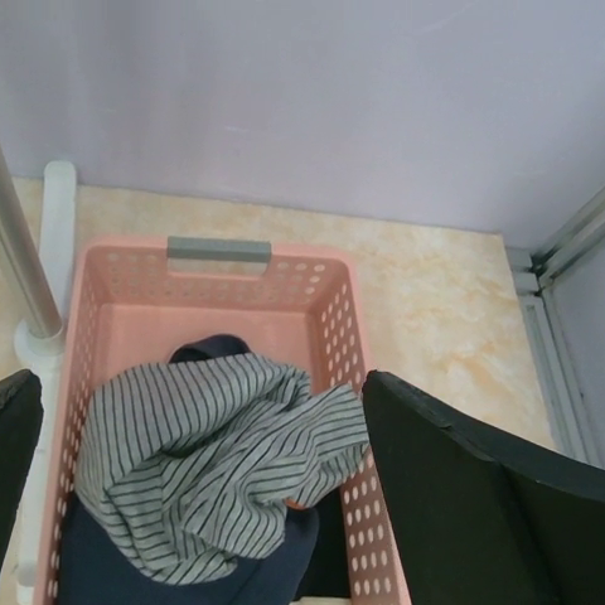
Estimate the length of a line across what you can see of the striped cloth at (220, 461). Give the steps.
True span ≈ 12.5 cm
Edge pixels: (210, 359), (232, 570)
Apparent span = sqrt((232 - 210)^2 + (570 - 359)^2) = 212 px
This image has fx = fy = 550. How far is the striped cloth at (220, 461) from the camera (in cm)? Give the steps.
Distance from the camera = focal length * true span / apparent span = 550 * 12.5 / 212 = 32.4 cm
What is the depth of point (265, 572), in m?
0.308
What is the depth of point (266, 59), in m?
0.417
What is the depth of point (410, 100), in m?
0.440
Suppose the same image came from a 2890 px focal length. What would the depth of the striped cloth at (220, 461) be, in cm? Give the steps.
Distance from the camera = focal length * true span / apparent span = 2890 * 12.5 / 212 = 170.4 cm
